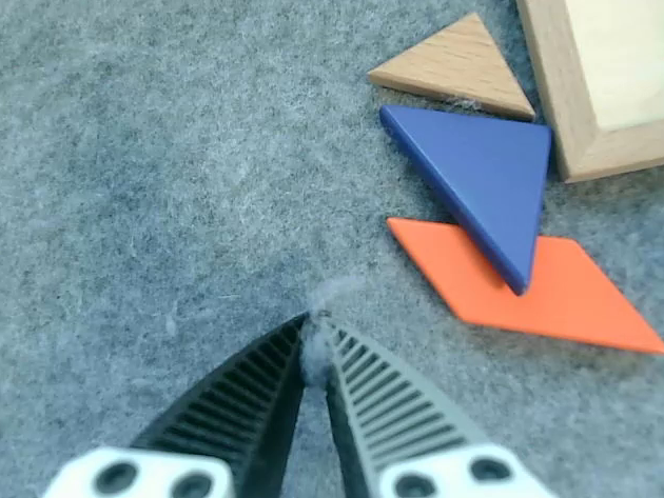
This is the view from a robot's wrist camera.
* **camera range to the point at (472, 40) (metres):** 0.131
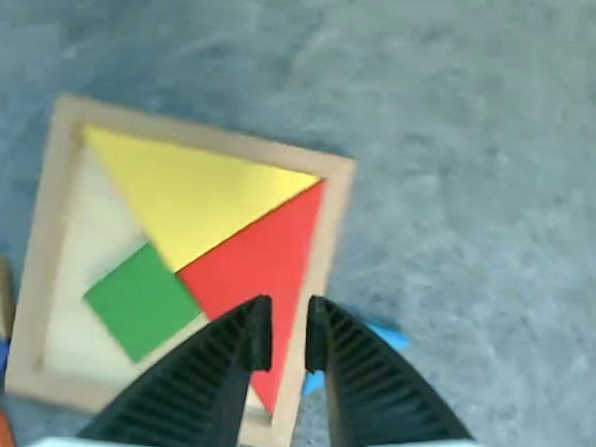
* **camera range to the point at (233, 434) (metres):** 0.096
